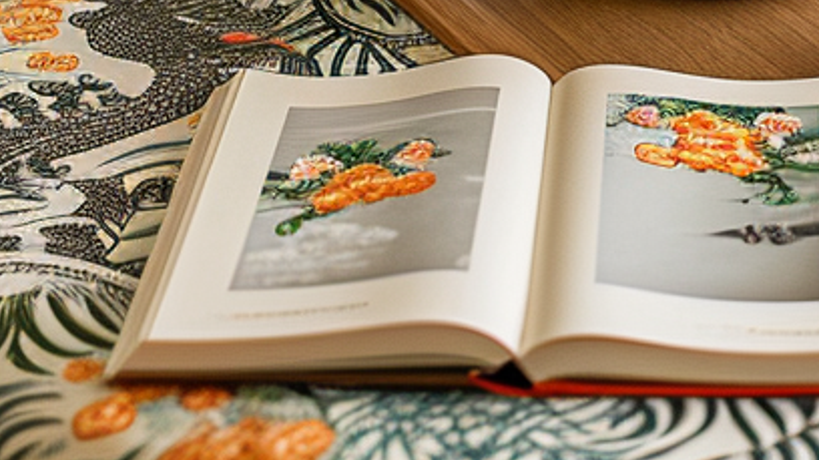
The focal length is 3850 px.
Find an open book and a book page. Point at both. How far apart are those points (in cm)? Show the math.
Open book: at (540, 234), depth ~ 141.1 cm
Book page: at (364, 207), depth ~ 142.4 cm
Gap across the image ~ 6.6 cm
Depth gap = 142.4 - 141.1 = 1.3 cm
Straight-line distance = sqrt(gap across the image**2 + depth gap**2) = sqrt(6.6**2 + 1.3**2) = 6.7 cm
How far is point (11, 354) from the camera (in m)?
1.373
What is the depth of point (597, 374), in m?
1.347
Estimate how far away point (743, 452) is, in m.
1.314
